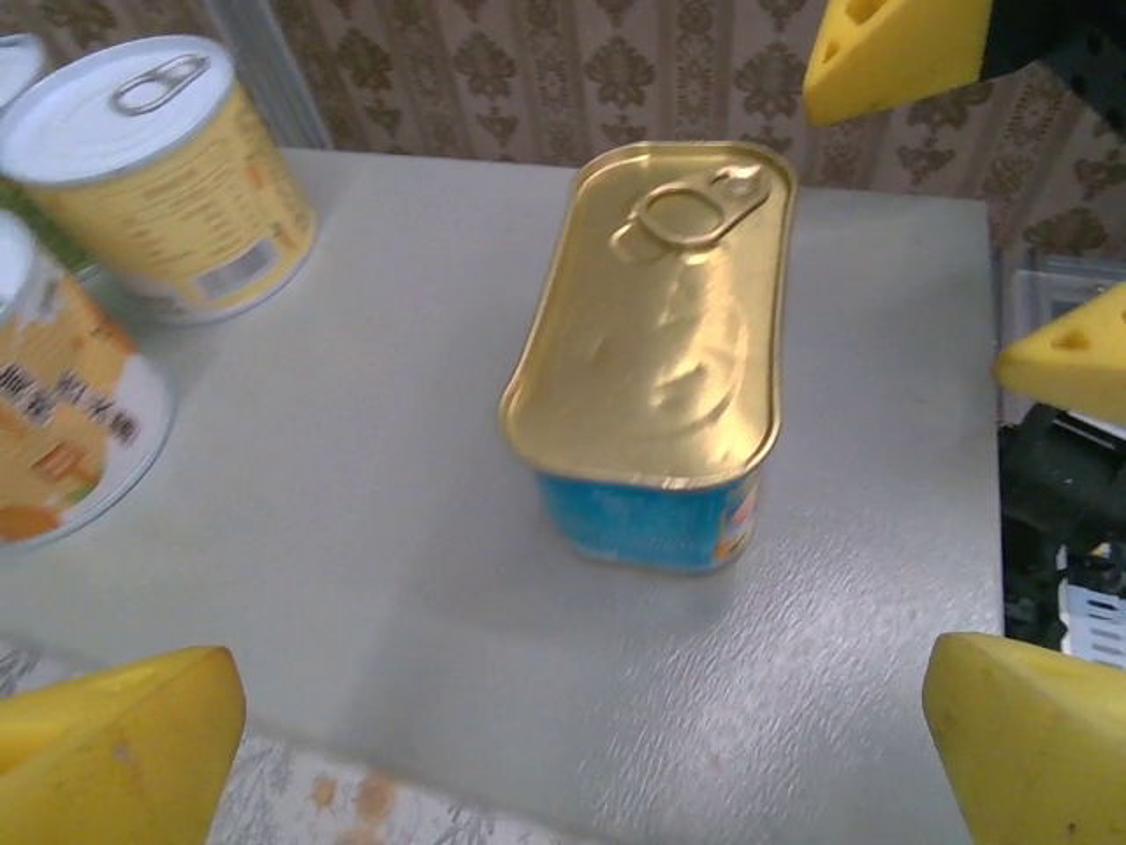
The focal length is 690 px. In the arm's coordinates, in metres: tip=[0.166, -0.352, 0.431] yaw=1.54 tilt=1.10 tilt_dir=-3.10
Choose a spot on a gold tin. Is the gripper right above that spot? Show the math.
Gold tin: pixel (639, 405)
Going straight down, the gripper lands at: (621, 766)
Offset right in the picture ≈ 0.010 m
Offset up in the picture ≈ 0.056 m
Picture right, in the arm's axes = (cos(yaw), sin(yaw)) = (cos(1.54), sin(1.54)) = (0.031, 1.000)
Picture up, in the arm's axes = (-sin(yaw), cos(yaw)) = (-1.000, 0.031)
Move = offset right × picture right + offset up × picture up = 0.010 × (0.031, 1.000) + 0.056 × (-1.000, 0.031) = (-0.056, 0.012) m
Goal = tip + move = (0.166, -0.352) + (-0.056, 0.012) = (0.110, -0.340) m
Length of the move = √((-0.056)² + 0.012²) = 0.057 m
Lined up (within 0.02 m)? 0.057 ≥ 0.02, so no
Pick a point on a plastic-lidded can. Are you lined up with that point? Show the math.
Plastic-lidded can: pixel (83, 404)
Going straight down, the gripper lands at: (621, 766)
Offset right in the picture ≈ -0.142 m
Offset up in the picture ≈ 0.088 m
Picture right, in the arm's axes = (cos(yaw), sin(yaw)) = (cos(1.54), sin(1.54)) = (0.031, 1.000)
Picture up, in the arm's axes = (-sin(yaw), cos(yaw)) = (-1.000, 0.031)
Move = offset right × picture right + offset up × picture up = -0.142 × (0.031, 1.000) + 0.088 × (-1.000, 0.031) = (-0.092, -0.139) m
Goal = tip + move = (0.166, -0.352) + (-0.092, -0.139) = (0.074, -0.491) m
Length of the move = √((-0.092)² + (-0.139)²) = 0.167 m
Lined up (within 0.02 m)? 0.167 ≥ 0.02, so no
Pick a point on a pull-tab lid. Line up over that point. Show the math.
Pull-tab lid: pixel (131, 101)
Going straight down, the gripper lands at: (621, 766)
Offset right in the picture ≈ -0.142 m
Offset up in the picture ≈ 0.182 m
Picture right, in the arm's axes = (cos(yaw), sin(yaw)) = (cos(1.54), sin(1.54)) = (0.031, 1.000)
Picture up, in the arm's axes = (-sin(yaw), cos(yaw)) = (-1.000, 0.031)
Move = offset right × picture right + offset up × picture up = -0.142 × (0.031, 1.000) + 0.182 × (-1.000, 0.031) = (-0.186, -0.136) m
Goal = tip + move = (0.166, -0.352) + (-0.186, -0.136) = (-0.020, -0.488) m
Length of the move = √((-0.186)² + (-0.136)²) = 0.230 m
Lined up to begin with (within 0.02 m)? 0.230 ≥ 0.02, so no
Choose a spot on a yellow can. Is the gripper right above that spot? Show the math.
Yellow can: pixel (143, 148)
Going straight down, the gripper lands at: (621, 766)
Offset right in the picture ≈ -0.126 m
Offset up in the picture ≈ 0.152 m
Picture right, in the arm's axes = (cos(yaw), sin(yaw)) = (cos(1.54), sin(1.54)) = (0.031, 1.000)
Picture up, in the arm's axes = (-sin(yaw), cos(yaw)) = (-1.000, 0.031)
Move = offset right × picture right + offset up × picture up = -0.126 × (0.031, 1.000) + 0.152 × (-1.000, 0.031) = (-0.156, -0.121) m
Goal = tip + move = (0.166, -0.352) + (-0.156, -0.121) = (0.010, -0.473) m
Length of the move = √((-0.156)² + (-0.121)²) = 0.197 m
Lined up (within 0.02 m)? 0.197 ≥ 0.02, so no
